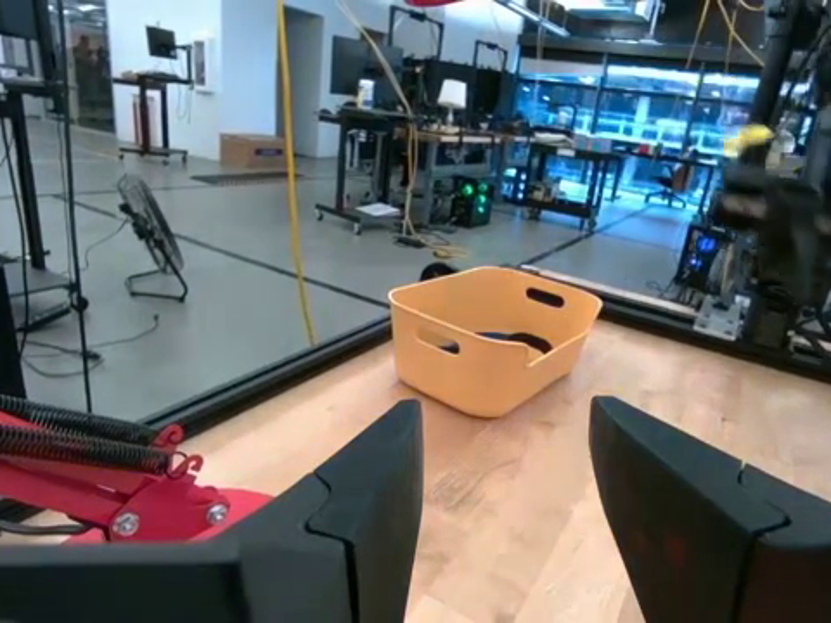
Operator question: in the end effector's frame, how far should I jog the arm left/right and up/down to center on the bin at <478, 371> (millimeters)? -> right by 10 millimeters; down by 136 millimeters
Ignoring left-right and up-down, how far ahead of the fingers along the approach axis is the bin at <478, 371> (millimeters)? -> 305 millimeters
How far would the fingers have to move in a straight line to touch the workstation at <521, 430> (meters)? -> 0.359 meters
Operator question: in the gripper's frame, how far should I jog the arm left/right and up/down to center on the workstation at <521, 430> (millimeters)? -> right by 46 millimeters; down by 187 millimeters
